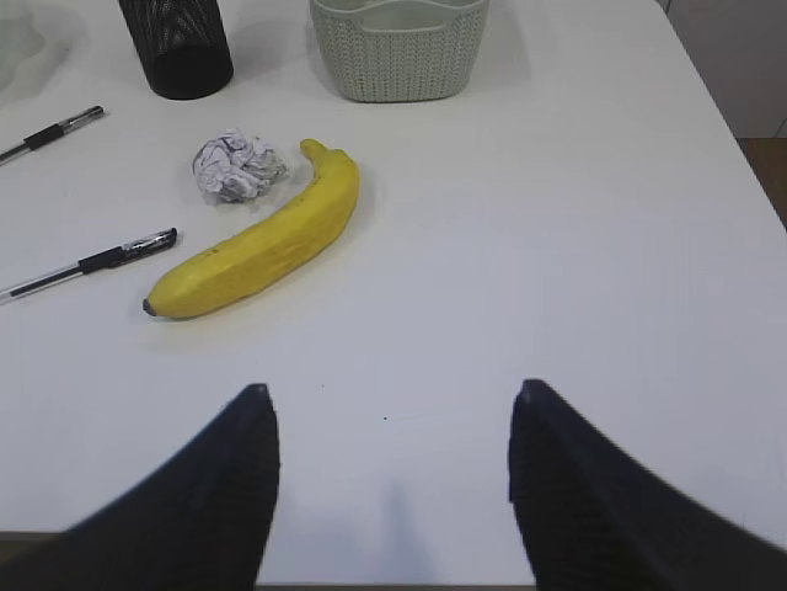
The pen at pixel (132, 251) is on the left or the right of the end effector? left
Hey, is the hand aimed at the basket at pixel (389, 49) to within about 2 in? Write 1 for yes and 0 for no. 1
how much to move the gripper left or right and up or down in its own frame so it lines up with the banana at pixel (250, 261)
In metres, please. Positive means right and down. [-0.086, 0.082]
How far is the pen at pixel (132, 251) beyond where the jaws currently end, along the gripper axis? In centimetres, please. 30.3
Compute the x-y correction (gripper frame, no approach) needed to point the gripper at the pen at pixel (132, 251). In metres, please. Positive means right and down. [-0.177, 0.092]
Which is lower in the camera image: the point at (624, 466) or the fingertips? the point at (624, 466)
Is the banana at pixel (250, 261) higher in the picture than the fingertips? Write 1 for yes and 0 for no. 1
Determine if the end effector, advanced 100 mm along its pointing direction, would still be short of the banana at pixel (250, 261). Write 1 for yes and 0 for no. 1
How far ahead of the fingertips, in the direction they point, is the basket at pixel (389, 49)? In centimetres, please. 42.5
